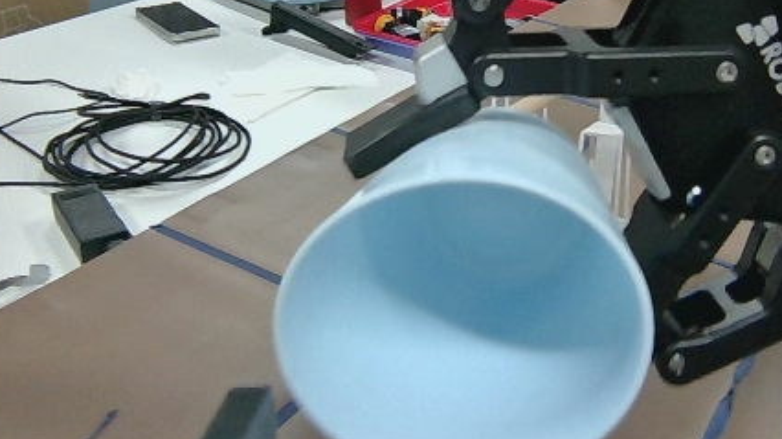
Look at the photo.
- Say whether the arm needs to shift left or right to align with the cup.
- left
- What's the distance to the cup from the camera position?
- 22.0 centimeters
